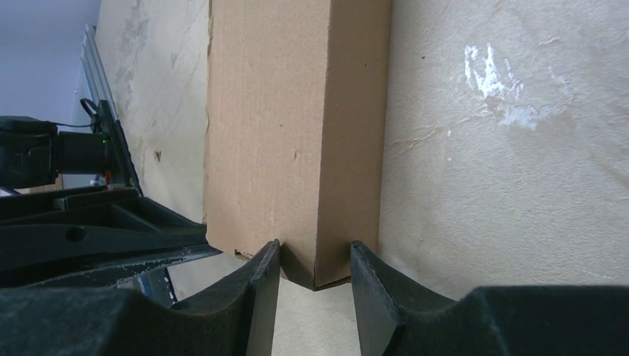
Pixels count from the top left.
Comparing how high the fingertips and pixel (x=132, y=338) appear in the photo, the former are higher.
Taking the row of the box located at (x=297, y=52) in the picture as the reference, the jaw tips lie below it.
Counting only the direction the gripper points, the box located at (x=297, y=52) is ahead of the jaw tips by 5.3 centimetres.
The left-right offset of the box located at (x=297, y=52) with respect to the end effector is 0.8 centimetres to the left.
